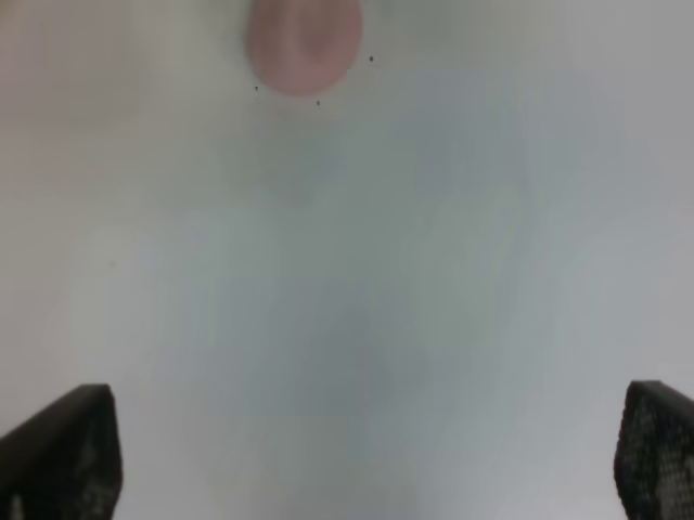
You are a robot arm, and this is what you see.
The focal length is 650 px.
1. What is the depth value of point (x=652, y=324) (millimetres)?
Roughly 341 millimetres.
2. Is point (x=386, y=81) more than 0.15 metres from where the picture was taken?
Yes.
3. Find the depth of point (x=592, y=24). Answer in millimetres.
Roughly 367 millimetres.
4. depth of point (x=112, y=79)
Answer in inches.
Roughly 14.7 inches.
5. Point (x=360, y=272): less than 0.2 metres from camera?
No.
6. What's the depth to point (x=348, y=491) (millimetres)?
Roughly 338 millimetres.
